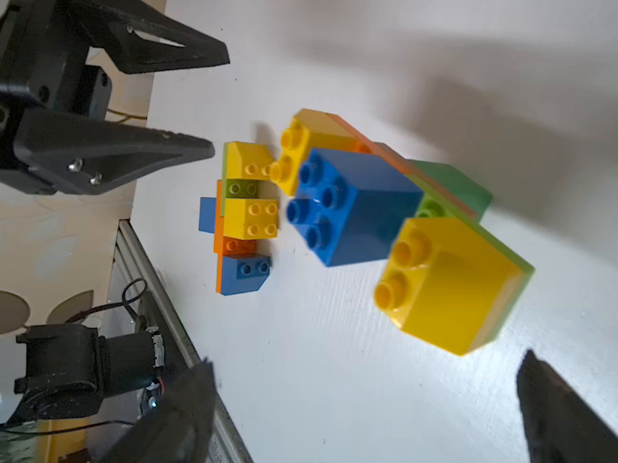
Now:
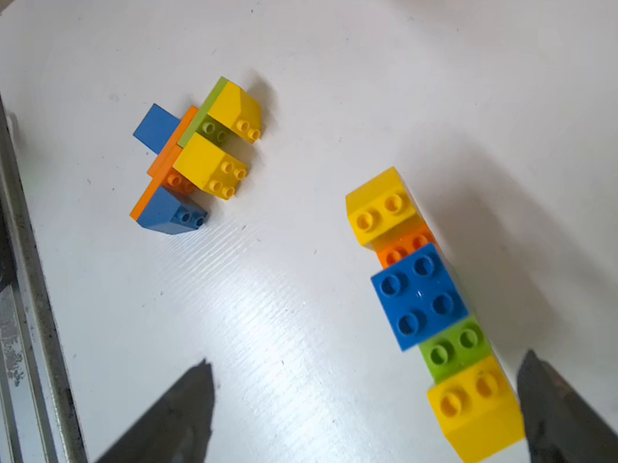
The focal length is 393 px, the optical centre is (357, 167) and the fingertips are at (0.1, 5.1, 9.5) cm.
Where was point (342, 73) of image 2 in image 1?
[302, 68]
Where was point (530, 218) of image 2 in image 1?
[495, 60]
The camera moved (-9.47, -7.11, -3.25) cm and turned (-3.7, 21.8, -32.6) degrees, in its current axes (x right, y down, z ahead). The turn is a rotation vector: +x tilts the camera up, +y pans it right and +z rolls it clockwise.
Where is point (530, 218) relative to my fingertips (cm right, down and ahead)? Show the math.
Same point in image 1: (495, 60)
Lens distortion: small
Without the rotation = (495, 60) rotated by (3.7, -21.8, 32.6) degrees = (388, 89)
Parallax in x = 388 − 530 = -142 px
Pixels from centre = 388 − 357 = 31 px
Depth = (focal length × move right − pixels from centre × move ahead) / parallax = (393 × (-9.47) − 31 × (-3.25)) / (-142) = (-3721.71 − (-100.75)) / (-142) = -3620.96 / (-142) = 25.5 cm
Right of the camera ≈ 11.2 cm
Down from the camera ≈ 3.1 cm
From the fingertips = (right, down, depth) − fingertips = (11.2, 3.1, 25.5) − (0.1, 5.1, 9.5) = (11.1, -2.0, 16.0) cm
Between the fingers? no
